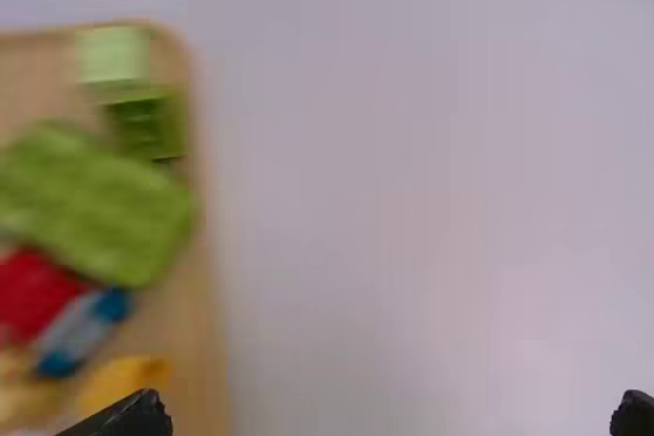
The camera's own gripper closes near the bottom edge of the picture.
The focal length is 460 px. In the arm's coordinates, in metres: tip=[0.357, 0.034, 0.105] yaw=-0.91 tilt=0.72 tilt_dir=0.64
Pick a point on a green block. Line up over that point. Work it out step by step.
Green block: pixel (108, 213)
Where the gripper would land: (381, 392)
Offset right in the image ≈ -0.127 m
Offset up in the image ≈ 0.081 m
Image right, in the arm's axes = (cos(yaw), sin(yaw)) = (cos(-0.91), sin(-0.91)) = (0.614, -0.790)
Image up, in the arm's axes = (-sin(yaw), cos(yaw)) = (0.790, 0.614)
Move = offset right · image right + offset up · image up = -0.127 · (0.614, -0.790) + 0.081 · (0.790, 0.614) = (-0.014, 0.150) m
Goal = tip + move = (0.357, 0.034) + (-0.014, 0.150) = (0.343, 0.184) m
Distance to move = √((-0.014)² + 0.150²) = 0.151 m
Lined up before moving (within 0.02 m)? 0.151 ≥ 0.02, so no
